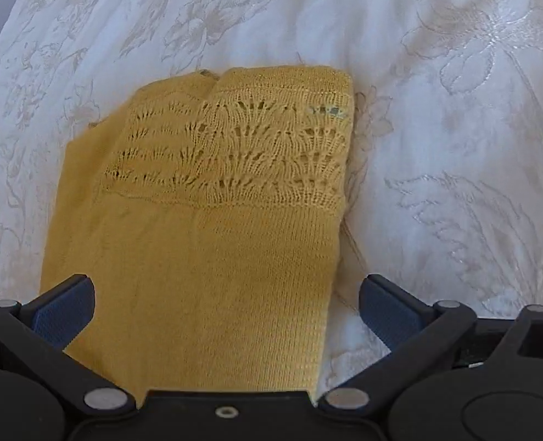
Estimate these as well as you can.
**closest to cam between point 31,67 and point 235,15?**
point 235,15

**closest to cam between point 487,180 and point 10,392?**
point 10,392

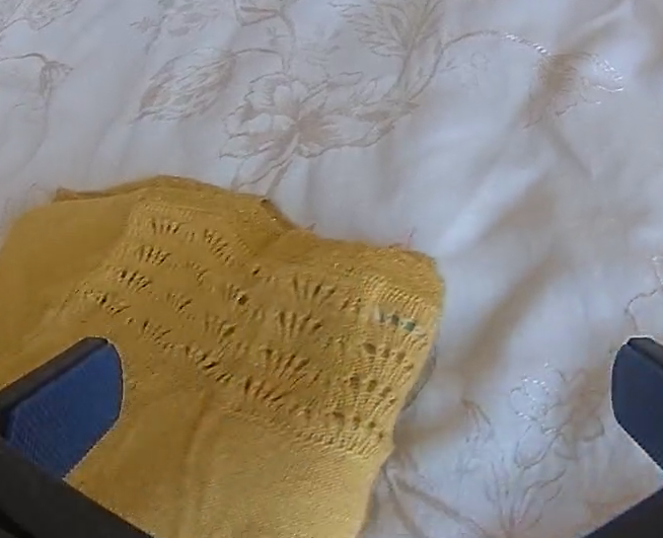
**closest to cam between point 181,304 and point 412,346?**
point 412,346

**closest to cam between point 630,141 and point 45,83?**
point 630,141

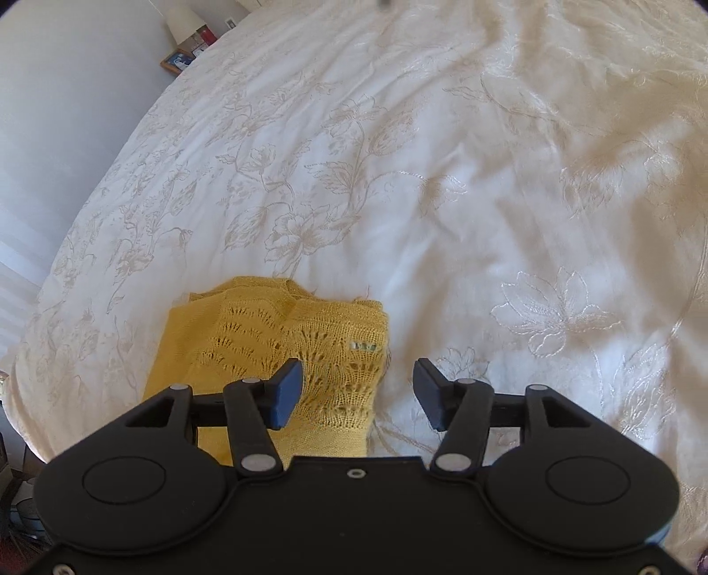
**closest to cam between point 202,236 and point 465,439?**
point 465,439

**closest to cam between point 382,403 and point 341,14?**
point 382,403

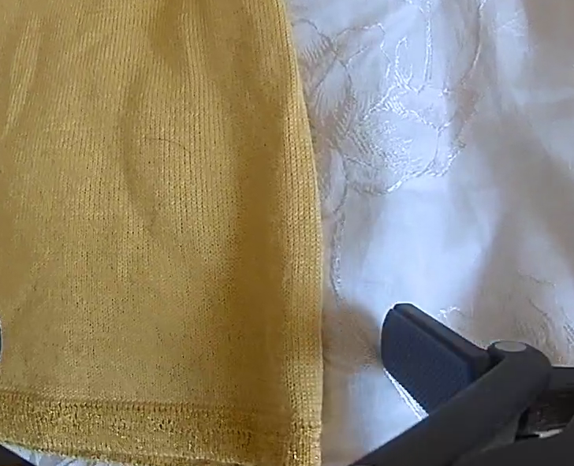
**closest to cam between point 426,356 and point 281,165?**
point 426,356

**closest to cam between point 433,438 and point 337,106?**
point 433,438

